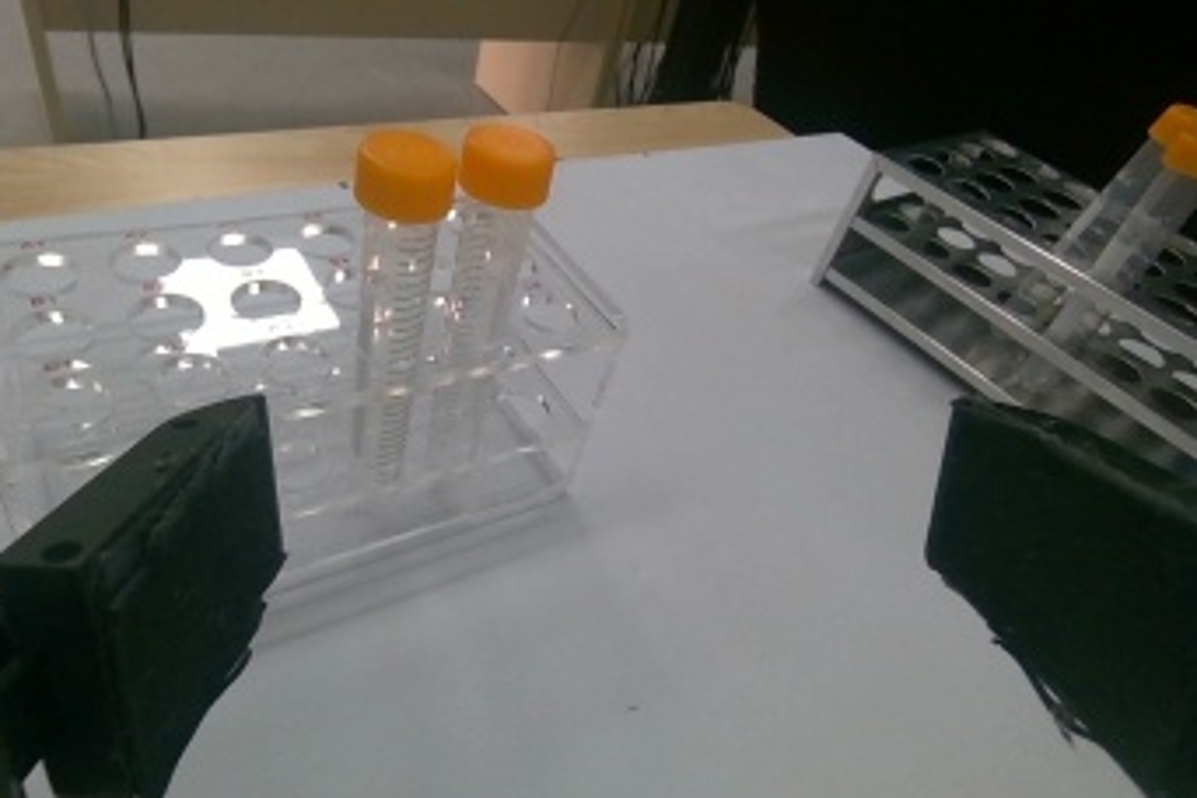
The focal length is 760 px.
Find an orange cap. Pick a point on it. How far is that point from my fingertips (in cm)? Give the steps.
Where the fingertips would meet: at (593, 463), depth ≈ 11.2 cm
Orange cap: at (404, 159), depth ≈ 15.3 cm
Ahead = object depth - fingertip depth = 15.3 - 11.2 = 4.1 cm
Right of the fingertips ≈ -3.4 cm
Down from the fingertips ≈ -5.9 cm
Total distance = sqrt(ahead^2 + right^2 + down^2) = sqrt(4.1^2 + (-3.4)^2 + (-5.9)^2) = 7.9 cm
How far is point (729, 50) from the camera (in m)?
1.430
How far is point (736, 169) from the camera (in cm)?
48.6
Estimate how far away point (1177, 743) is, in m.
0.066
